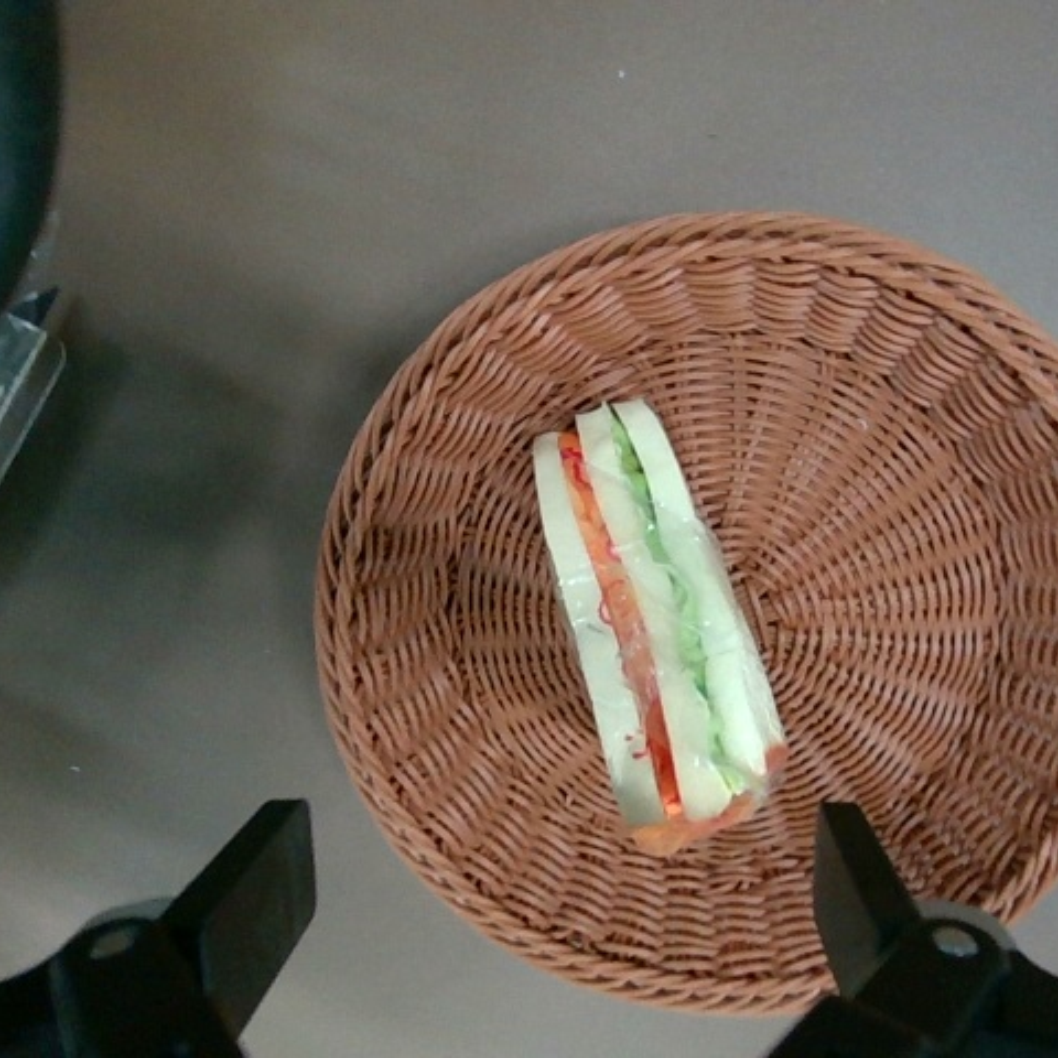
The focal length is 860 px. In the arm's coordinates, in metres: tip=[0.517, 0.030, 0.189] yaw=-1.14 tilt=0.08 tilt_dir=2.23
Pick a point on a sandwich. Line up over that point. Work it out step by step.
Sandwich: at (660, 649)
Where the gripper would land: (614, 661)
Error right in the picture ≈ 0.014 m
Error up in the picture ≈ 0.004 m
Picture right, in the arm's axes = (cos(yaw), sin(yaw)) = (cos(-1.14), sin(-1.14)) = (0.418, -0.909)
Picture up, in the arm's axes = (-sin(yaw), cos(yaw)) = (0.909, 0.418)
Move = error right × picture right + error up × picture up = 0.014 × (0.418, -0.909) + 0.004 × (0.909, 0.418) = (0.009, -0.011) m
Goal = tip + move = (0.517, 0.030) + (0.009, -0.011) = (0.526, 0.019) m
Distance to move = √(0.009² + (-0.011)²) = 0.014 m
Lined up before the move (within 0.02 m)? 0.014 < 0.02, so yes
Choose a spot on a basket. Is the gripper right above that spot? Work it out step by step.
Basket: at (959, 552)
Where the gripper would land: (614, 661)
Error right in the picture ≈ 0.123 m
Error up in the picture ≈ 0.017 m
Picture right, in the arm's axes = (cos(yaw), sin(yaw)) = (cos(-1.14), sin(-1.14)) = (0.418, -0.909)
Picture up, in the arm's axes = (-sin(yaw), cos(yaw)) = (0.909, 0.418)
Move = error right × picture right + error up × picture up = 0.123 × (0.418, -0.909) + 0.017 × (0.909, 0.418) = (0.067, -0.105) m
Goal = tip + move = (0.517, 0.030) + (0.067, -0.105) = (0.584, -0.075) m
Distance to move = √(0.067² + (-0.105)²) = 0.125 m
Lined up (within 0.02 m)? 0.125 ≥ 0.02, so no
